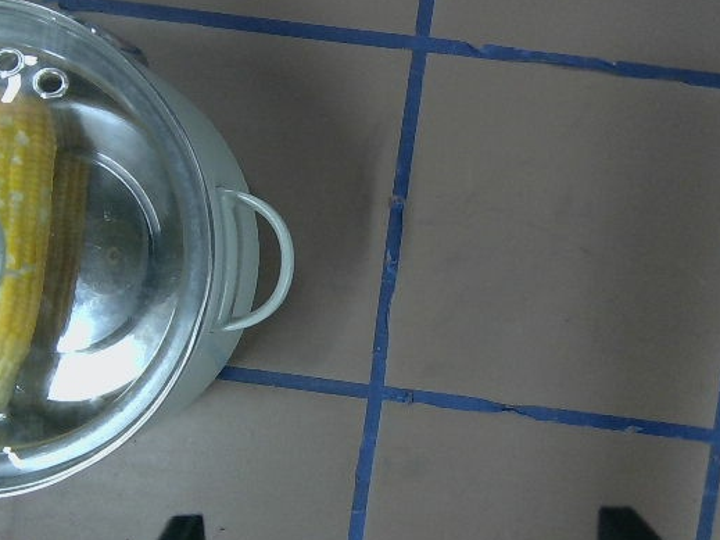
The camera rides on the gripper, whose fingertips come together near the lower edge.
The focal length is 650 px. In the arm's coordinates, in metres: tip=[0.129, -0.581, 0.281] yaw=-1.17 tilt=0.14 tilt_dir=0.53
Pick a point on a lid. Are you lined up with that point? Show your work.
Lid: pixel (58, 207)
Where the gripper would land: (376, 385)
Offset right in the image ~ -0.188 m
Offset up in the image ~ 0.119 m
Image right, in the arm's axes = (cos(yaw), sin(yaw)) = (cos(-1.17), sin(-1.17)) = (0.390, -0.921)
Image up, in the arm's axes = (-sin(yaw), cos(yaw)) = (0.921, 0.390)
Move = offset right * image right + offset up * image up = -0.188 * (0.390, -0.921) + 0.119 * (0.921, 0.390) = (0.036, 0.220) m
New position = tip + move = (0.129, -0.581) + (0.036, 0.220) = (0.165, -0.361) m
Distance to move = sqrt(0.036**2 + 0.220**2) = 0.223 m
Lined up (within 0.02 m)? 0.223 >= 0.02, so no
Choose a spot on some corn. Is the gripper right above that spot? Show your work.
Corn: pixel (6, 145)
Where the gripper would land: (376, 385)
Offset right in the image ~ -0.201 m
Offset up in the image ~ 0.148 m
Image right, in the arm's axes = (cos(yaw), sin(yaw)) = (cos(-1.17), sin(-1.17)) = (0.390, -0.921)
Image up, in the arm's axes = (-sin(yaw), cos(yaw)) = (0.921, 0.390)
Move = offset right * image right + offset up * image up = -0.201 * (0.390, -0.921) + 0.148 * (0.921, 0.390) = (0.058, 0.243) m
New position = tip + move = (0.129, -0.581) + (0.058, 0.243) = (0.187, -0.338) m
Distance to move = sqrt(0.058**2 + 0.243**2) = 0.250 m
Lined up (within 0.02 m)? 0.250 >= 0.02, so no
